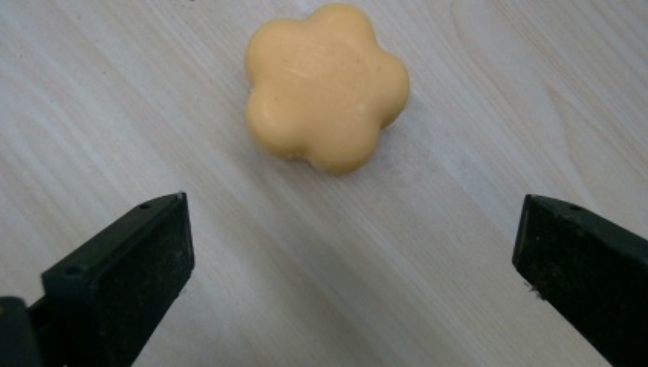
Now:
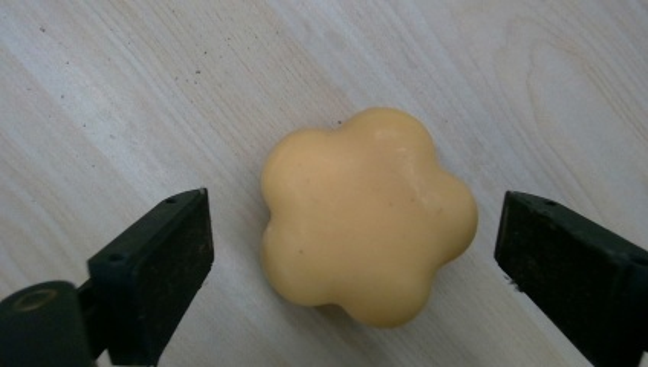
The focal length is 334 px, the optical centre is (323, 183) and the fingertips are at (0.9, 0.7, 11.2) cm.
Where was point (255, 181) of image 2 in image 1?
[239, 83]
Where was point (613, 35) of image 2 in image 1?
out of view
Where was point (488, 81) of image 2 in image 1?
[420, 9]
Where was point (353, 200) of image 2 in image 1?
[314, 60]
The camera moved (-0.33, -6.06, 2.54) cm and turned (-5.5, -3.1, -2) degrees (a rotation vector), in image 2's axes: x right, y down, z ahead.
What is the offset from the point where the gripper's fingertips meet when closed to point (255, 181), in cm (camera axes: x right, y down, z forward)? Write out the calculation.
Match in image 1: (239, 83)
Lens distortion: small
Corrected for the turn = (239, 83) rotated by (5.5, 3.1, 2) degrees = (260, 46)
Shift in y = 46 - 181 = -135 px
Pixels from centre = 46 - 183 = -137 px
Depth = (focal length × move down - pixels from centre × move ahead) / shift = (334 × (-6.06) - (-137) × 2.54) / (-135) = (-2024.04 - (-347.98)) / (-135) = -1676.06 / (-135) = 12.4 cm
Right of the camera = (x - centre x) × depth / focal length = (255 - 323) × 12.4 / 334 = -2.5 cm
Down from the camera = (y - centre y) × depth / focal length = (181 - 183) × 12.4 / 334 = -0.1 cm
From the fingertips = (right, down, depth) - fingertips = (-2.5, -0.1, 12.4) - (0.9, 0.7, 11.2) = (-3.4, -0.8, 1.2) cm
Would closing now pinch that exact spot? maybe
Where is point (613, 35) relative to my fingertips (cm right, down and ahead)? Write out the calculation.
Match in image 1: out of view, so can't triangulate
Depth by eye ≈ 12.8 cm
Right of the camera = (x - centre x) × depth / focal length = (613 - 323) × 12.8 / 334 = 11.1 cm
Down from the camera = (y - centre y) × depth / focal length = (35 - 183) × 12.8 / 334 = -5.7 cm
From the fingertips = (right, down, depth) - fingertips = (11.1, -5.7, 12.8) - (0.9, 0.7, 11.2) = (10.2, -6.4, 1.6) cm
Would closing now pinch that exact spot? no
